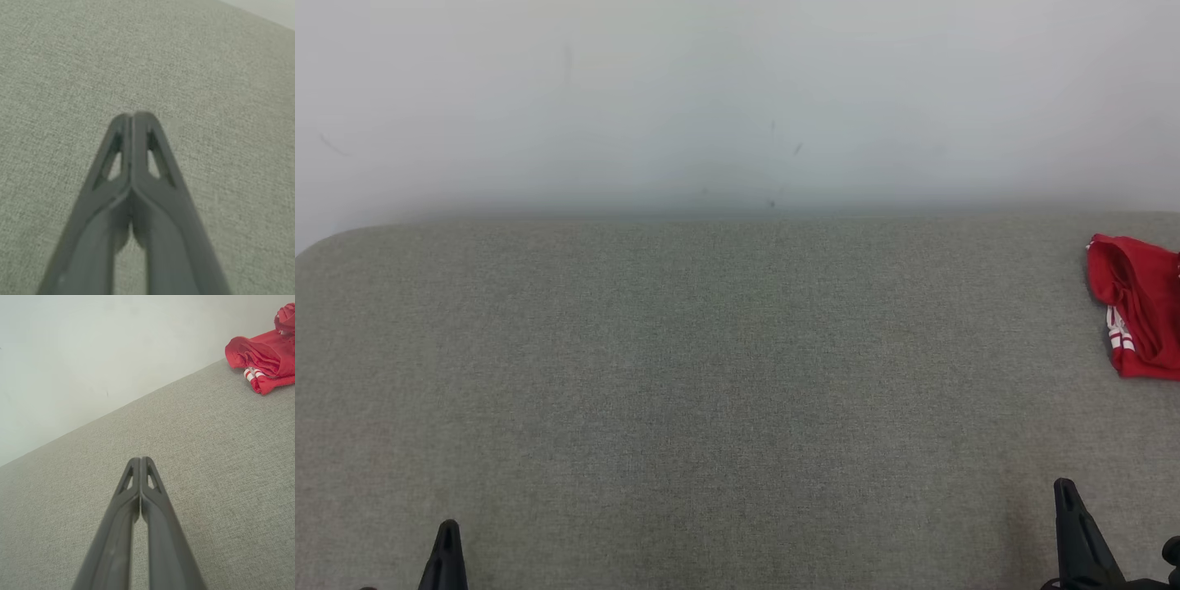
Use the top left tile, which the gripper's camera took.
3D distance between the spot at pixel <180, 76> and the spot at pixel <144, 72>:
1.1 inches.
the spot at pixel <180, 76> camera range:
11.5 inches.
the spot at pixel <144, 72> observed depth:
11.0 inches.
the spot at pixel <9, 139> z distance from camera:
8.2 inches.
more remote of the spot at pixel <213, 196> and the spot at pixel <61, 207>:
The spot at pixel <213, 196>.
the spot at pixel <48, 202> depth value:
7.6 inches.
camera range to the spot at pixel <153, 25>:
13.1 inches.
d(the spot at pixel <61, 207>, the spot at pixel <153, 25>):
7.6 inches.
